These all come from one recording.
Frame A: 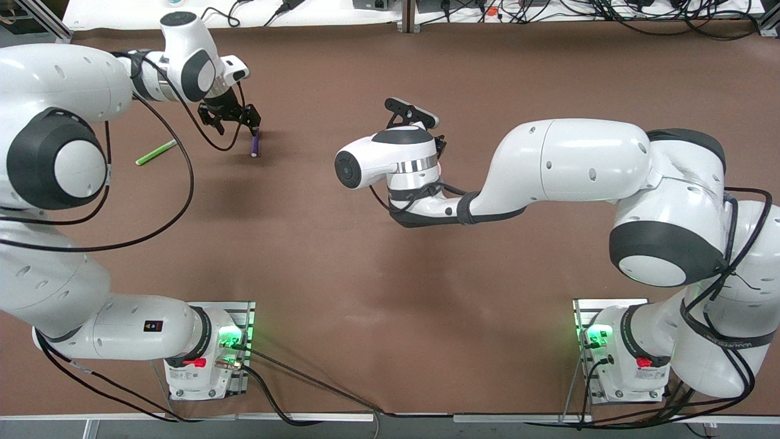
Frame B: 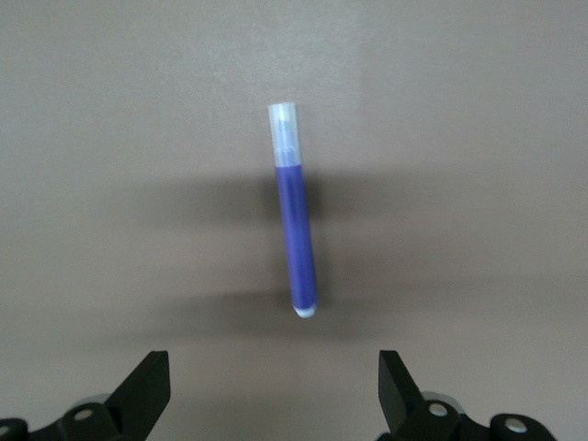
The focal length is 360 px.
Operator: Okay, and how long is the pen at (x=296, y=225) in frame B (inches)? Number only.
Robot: 5.3
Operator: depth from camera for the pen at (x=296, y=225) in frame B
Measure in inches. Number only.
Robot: 8.5
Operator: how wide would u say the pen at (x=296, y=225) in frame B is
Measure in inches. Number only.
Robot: 0.6
